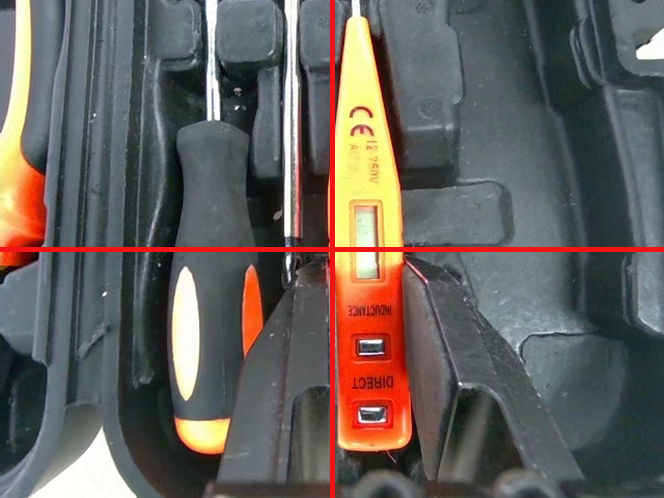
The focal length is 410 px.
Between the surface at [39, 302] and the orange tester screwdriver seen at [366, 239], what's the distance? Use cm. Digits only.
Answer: 7.8
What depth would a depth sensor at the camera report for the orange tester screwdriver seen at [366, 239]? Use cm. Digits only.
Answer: 9.2
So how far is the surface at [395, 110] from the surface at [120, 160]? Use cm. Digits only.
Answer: 6.9
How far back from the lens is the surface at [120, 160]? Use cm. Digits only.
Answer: 10.0
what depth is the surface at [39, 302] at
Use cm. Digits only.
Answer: 9.5
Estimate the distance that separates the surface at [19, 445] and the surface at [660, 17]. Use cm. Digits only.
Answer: 18.6
